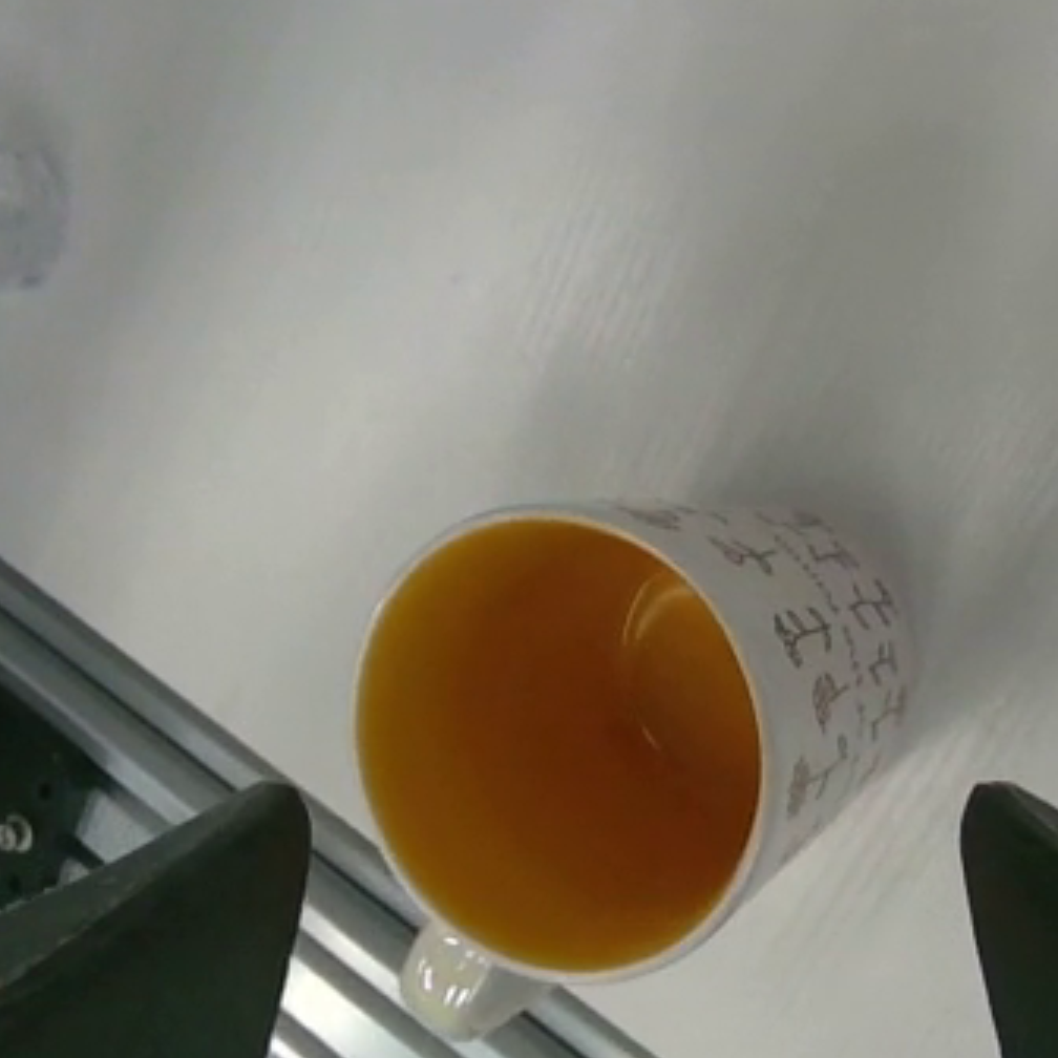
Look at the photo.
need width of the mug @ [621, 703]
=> 7.9 cm
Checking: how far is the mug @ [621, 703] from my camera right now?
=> I'd estimate 32.9 cm.
